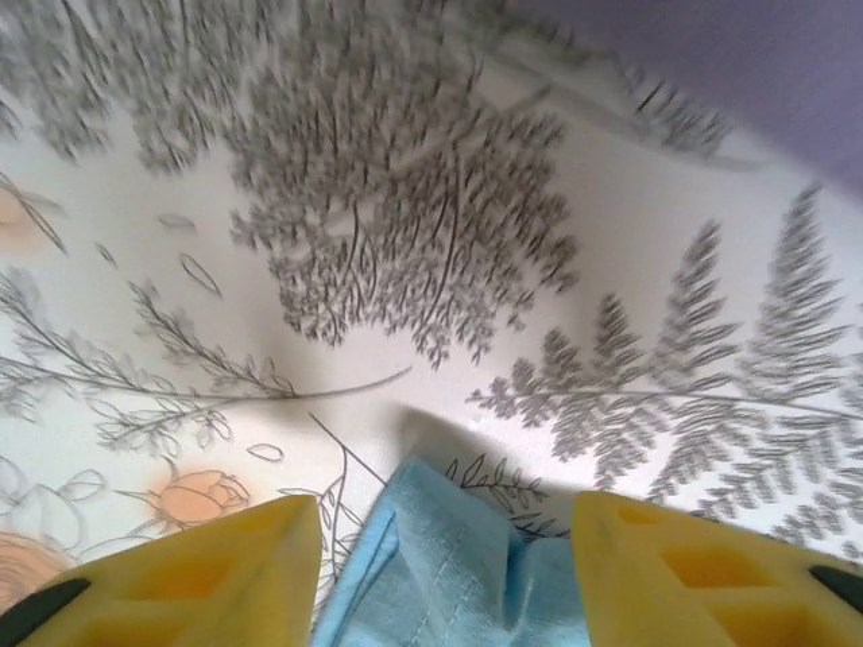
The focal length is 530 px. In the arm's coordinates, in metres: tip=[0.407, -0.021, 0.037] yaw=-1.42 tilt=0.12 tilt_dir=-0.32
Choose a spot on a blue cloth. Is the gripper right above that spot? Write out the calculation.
Blue cloth: pixel (441, 572)
Spot straight below the gripper: (442, 479)
Gap right in the image: about -0.002 m
Gap up in the image: about -0.012 m
Image right, in the arm's axes = (cos(yaw), sin(yaw)) = (cos(-1.42), sin(-1.42)) = (0.150, -0.989)
Image up, in the arm's axes = (-sin(yaw), cos(yaw)) = (0.989, 0.150)
Move = gap right * image right + gap up * image up = -0.002 * (0.150, -0.989) + (-0.012) * (0.989, 0.150) = (-0.012, 0.000) m
New position = tip + move = (0.407, -0.021) + (-0.012, 0.000) = (0.395, -0.021) m
Length of the move = sqrt((-0.012)^2 + 0.000^2) = 0.012 m
Lined up (within 0.02 m)? 0.012 < 0.02, so yes
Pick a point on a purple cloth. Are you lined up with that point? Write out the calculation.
Purple cloth: pixel (774, 61)
Spot straight below the gripper: (442, 479)
Gap right in the image: about 0.054 m
Gap up in the image: about 0.074 m
Image right, in the arm's axes = (cos(yaw), sin(yaw)) = (cos(-1.42), sin(-1.42)) = (0.150, -0.989)
Image up, in the arm's axes = (-sin(yaw), cos(yaw)) = (0.989, 0.150)
Move = gap right * image right + gap up * image up = 0.054 * (0.150, -0.989) + 0.074 * (0.989, 0.150) = (0.081, -0.042) m
New position = tip + move = (0.407, -0.021) + (0.081, -0.042) = (0.488, -0.063) m
Length of the move = sqrt(0.081^2 + (-0.042)^2) = 0.091 m
Lined up (within 0.02 m)? 0.091 >= 0.02, so no
